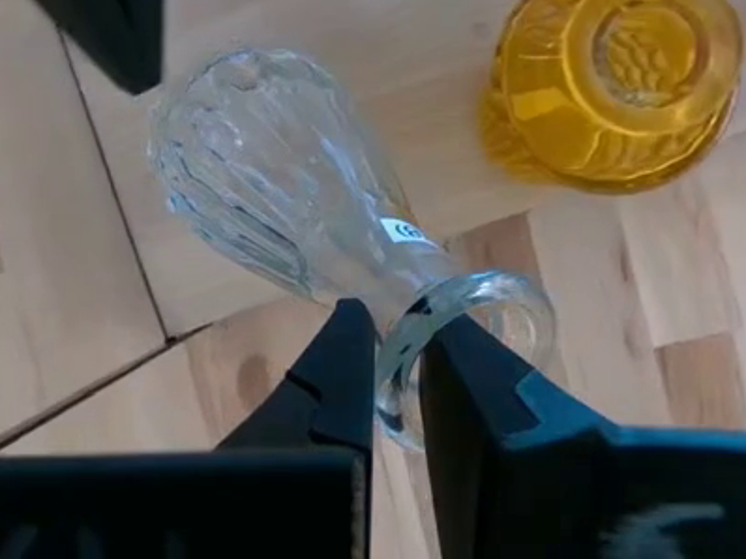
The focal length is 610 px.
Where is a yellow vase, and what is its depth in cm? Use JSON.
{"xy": [606, 109], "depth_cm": 16.2}
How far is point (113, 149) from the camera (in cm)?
27.1
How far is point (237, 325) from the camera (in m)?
0.312
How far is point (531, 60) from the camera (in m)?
0.176
